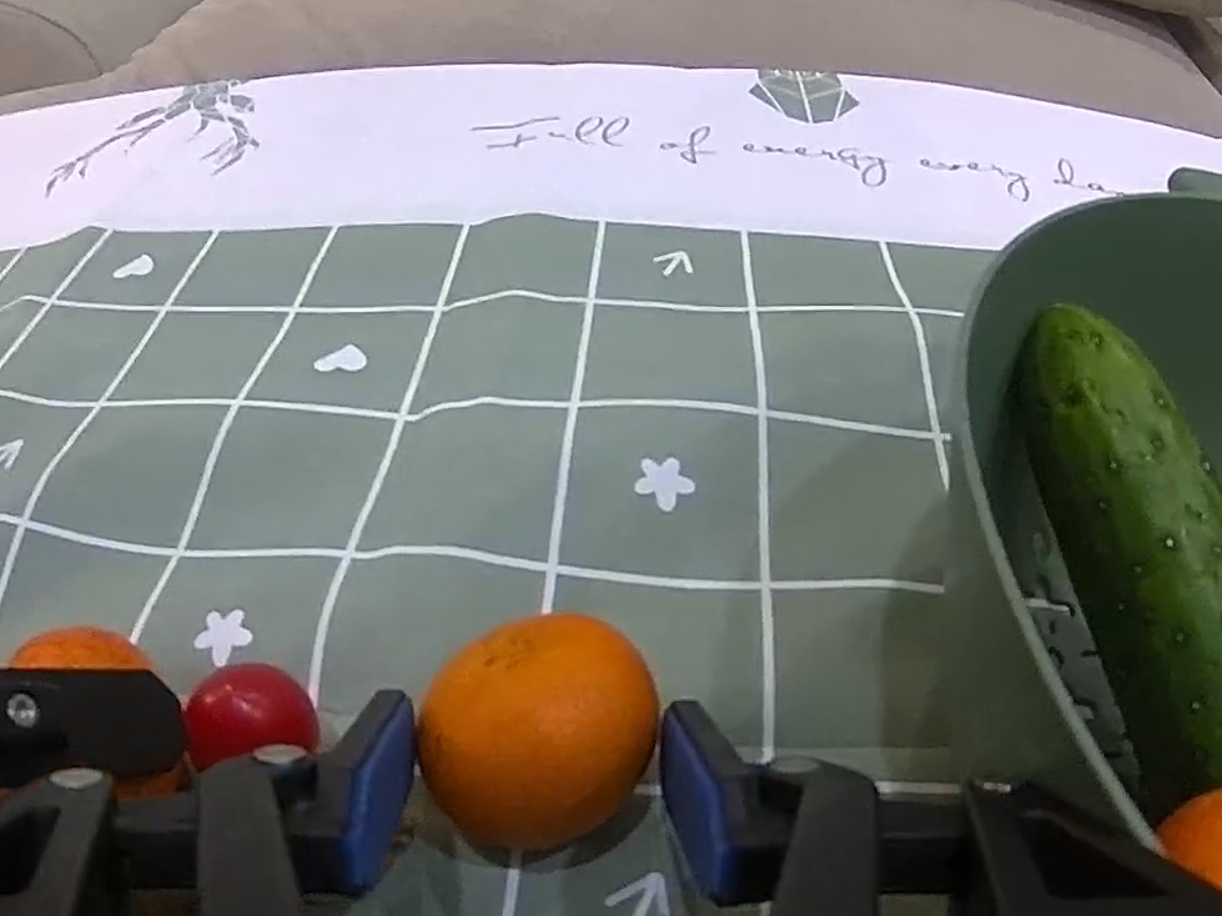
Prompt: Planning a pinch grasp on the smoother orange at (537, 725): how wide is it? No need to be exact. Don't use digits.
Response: thirty-eight millimetres

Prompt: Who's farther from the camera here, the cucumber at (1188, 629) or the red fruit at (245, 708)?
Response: the red fruit

